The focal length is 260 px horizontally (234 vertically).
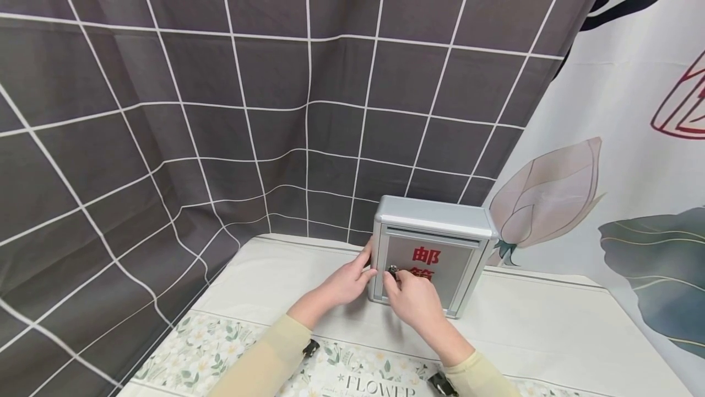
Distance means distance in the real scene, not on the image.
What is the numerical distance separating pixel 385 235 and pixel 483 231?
0.559 feet

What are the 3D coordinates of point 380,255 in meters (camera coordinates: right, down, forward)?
(0.065, 0.129, 0.529)

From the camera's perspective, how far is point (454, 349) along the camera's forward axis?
1.302ft

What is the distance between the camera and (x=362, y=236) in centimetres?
75.9

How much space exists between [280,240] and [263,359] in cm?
39.2

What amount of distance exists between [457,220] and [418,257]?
0.364 feet

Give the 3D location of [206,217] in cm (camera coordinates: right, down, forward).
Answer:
(-36.1, 5.4, 65.7)

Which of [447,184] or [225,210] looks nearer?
[447,184]

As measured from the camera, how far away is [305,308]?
1.560ft

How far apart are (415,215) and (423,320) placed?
0.636 feet

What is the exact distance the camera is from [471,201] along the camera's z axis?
0.606 m

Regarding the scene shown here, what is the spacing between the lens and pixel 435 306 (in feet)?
1.467

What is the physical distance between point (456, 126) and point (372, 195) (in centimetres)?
25.5

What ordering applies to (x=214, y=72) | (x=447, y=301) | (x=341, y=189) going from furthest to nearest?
1. (x=341, y=189)
2. (x=447, y=301)
3. (x=214, y=72)

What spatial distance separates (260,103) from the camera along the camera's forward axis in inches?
19.06

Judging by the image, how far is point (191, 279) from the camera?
1.956ft

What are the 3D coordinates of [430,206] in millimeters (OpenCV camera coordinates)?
(158, 17, 500)

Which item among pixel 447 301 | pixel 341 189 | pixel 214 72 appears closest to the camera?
pixel 214 72

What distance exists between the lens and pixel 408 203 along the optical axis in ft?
1.665

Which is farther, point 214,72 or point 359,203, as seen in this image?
point 359,203

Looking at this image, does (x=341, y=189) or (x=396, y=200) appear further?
(x=341, y=189)

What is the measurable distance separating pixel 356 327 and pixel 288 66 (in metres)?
0.593

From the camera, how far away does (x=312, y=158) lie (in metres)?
0.615
